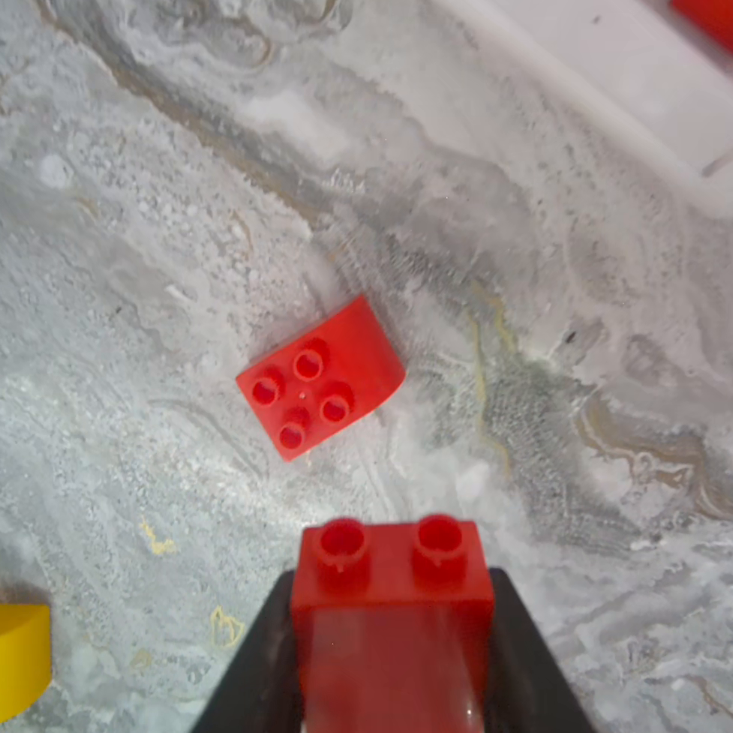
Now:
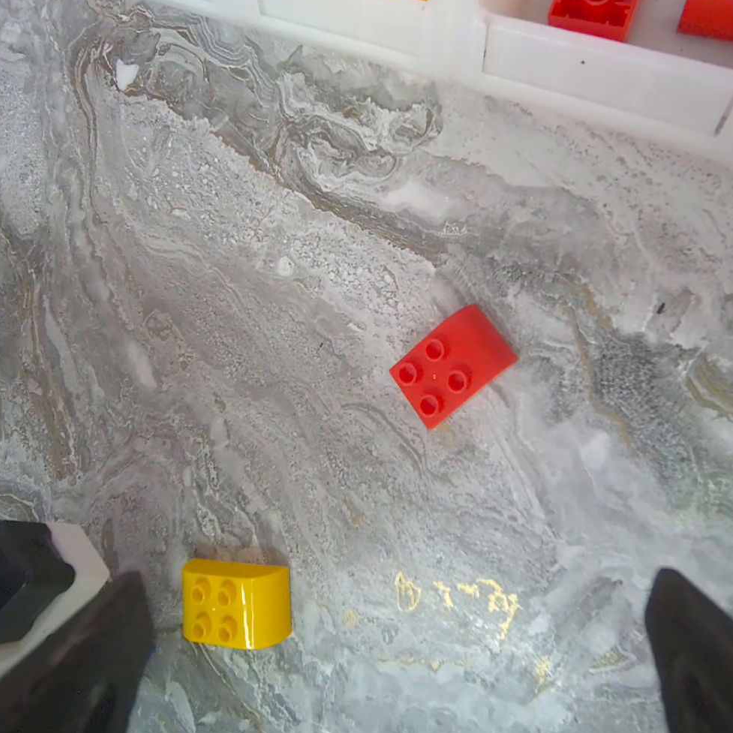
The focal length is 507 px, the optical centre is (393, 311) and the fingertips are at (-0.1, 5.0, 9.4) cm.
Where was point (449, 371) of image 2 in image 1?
[325, 394]
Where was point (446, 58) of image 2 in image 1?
out of view
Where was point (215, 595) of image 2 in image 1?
out of view
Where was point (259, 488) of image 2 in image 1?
out of view
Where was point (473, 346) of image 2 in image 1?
[359, 364]
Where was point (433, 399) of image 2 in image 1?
[298, 428]
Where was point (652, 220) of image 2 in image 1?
[584, 234]
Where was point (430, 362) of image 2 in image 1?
[300, 380]
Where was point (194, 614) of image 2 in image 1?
out of view
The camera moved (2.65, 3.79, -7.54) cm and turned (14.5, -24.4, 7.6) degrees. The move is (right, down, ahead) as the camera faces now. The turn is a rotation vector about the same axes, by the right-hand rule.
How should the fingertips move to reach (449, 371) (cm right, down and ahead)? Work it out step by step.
Same point in image 1: (325, 394)
Lens distortion: small
Corrected for the turn = (325, 394) rotated by (-14.5, 24.4, -7.6) degrees = (573, 537)
Parallax in y = 537 - 371 = 166 px
Pixels from centre = 537 - 311 = 226 px
Depth = (focal length · move down - pixels from centre · move ahead) / parallax = (507 · 3.79 - 226 · (-7.54)) / 166 = (1921.53 - (-1704.04)) / 166 = 3625.57 / 166 = 21.8 cm
Right of the camera ≈ 2.4 cm
Down from the camera ≈ 2.4 cm
From the fingertips = (right, down, depth) - fingertips = (2.4, 2.4, 21.8) - (-0.1, 5.0, 9.4) = (2.5, -2.6, 12.4) cm
If I closed now, would that point be between the fingertips? no
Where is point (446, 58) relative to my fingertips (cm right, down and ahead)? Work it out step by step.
Same point in image 1: out of view, so can't triangulate
Depth by eye ≈ 21.3 cm
Right of the camera ≈ 2.2 cm
Down from the camera ≈ -10.0 cm
From the fingertips = (right, down, depth) - fingertips = (2.2, -10.0, 21.3) - (-0.1, 5.0, 9.4) = (2.3, -15.0, 11.9) cm
If I closed now, would that point be between the fingertips? no
